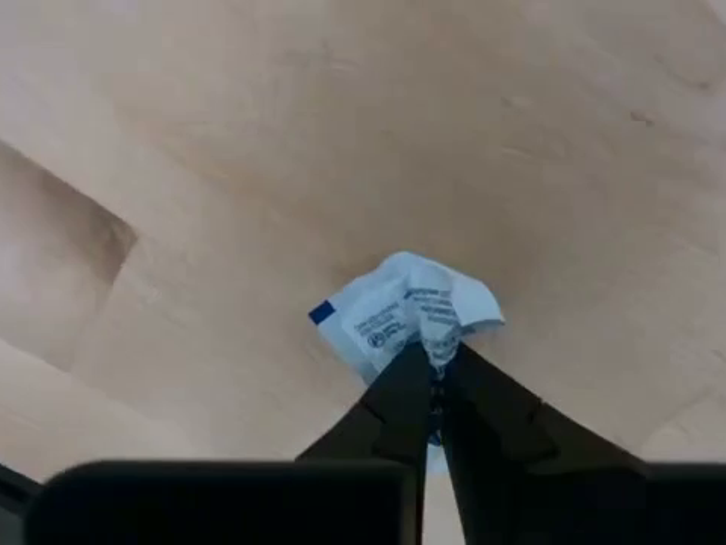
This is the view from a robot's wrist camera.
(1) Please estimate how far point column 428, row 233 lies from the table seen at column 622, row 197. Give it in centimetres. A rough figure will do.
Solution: It comes to 4 centimetres.
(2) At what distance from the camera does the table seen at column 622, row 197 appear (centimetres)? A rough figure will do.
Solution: It's roughly 9 centimetres from the lens.
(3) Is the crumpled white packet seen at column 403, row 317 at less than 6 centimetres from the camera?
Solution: No
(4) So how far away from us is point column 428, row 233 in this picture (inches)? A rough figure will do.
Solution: Close to 4 inches.
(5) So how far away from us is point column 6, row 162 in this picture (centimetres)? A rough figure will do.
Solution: Point column 6, row 162 sits about 10 centimetres away.
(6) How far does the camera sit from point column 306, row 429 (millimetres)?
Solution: Maybe 116 millimetres.
